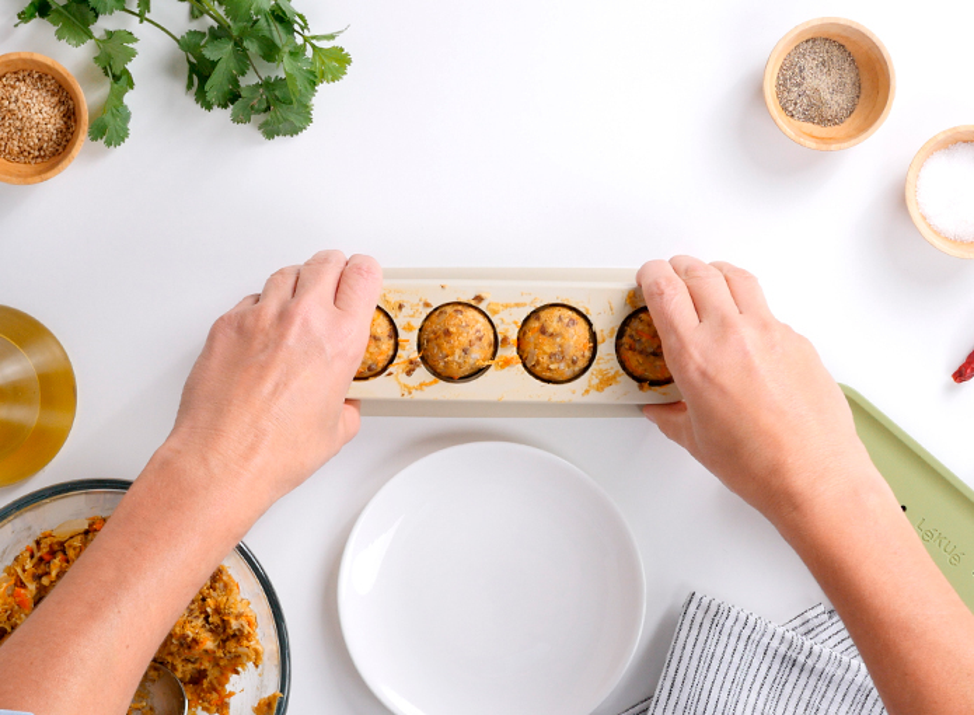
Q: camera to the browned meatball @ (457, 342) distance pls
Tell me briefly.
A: The distance between the lens and the browned meatball @ (457, 342) is 0.430 metres.
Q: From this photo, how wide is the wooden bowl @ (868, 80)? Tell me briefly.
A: A grasp on the wooden bowl @ (868, 80) requires a jaw opening of about 0.070 metres.
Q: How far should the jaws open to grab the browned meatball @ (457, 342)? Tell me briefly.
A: The physical width of the browned meatball @ (457, 342) comes out to 0.039 metres.
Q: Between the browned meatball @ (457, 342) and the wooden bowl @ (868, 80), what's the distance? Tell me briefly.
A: Going straight from the browned meatball @ (457, 342) to the wooden bowl @ (868, 80) covers 0.268 metres.
